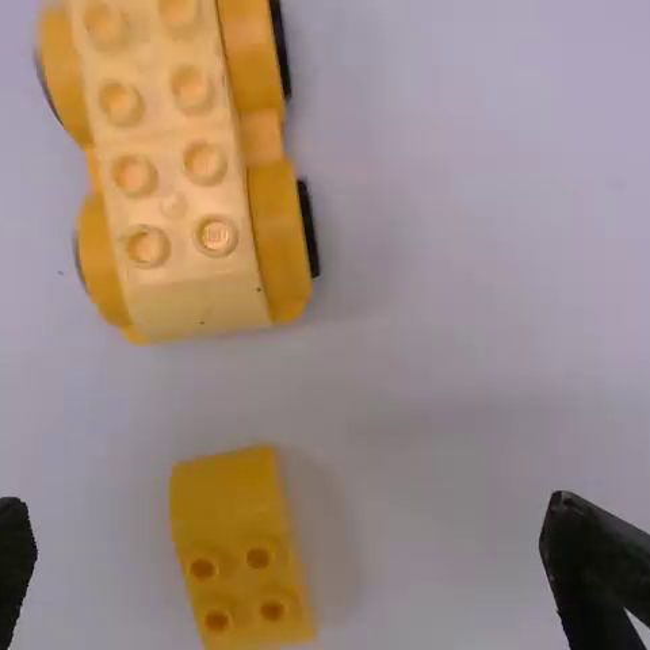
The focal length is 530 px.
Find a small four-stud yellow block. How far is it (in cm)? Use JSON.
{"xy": [243, 543], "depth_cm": 14.8}
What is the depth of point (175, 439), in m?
0.171
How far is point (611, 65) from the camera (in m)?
0.153
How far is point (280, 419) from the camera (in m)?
0.169
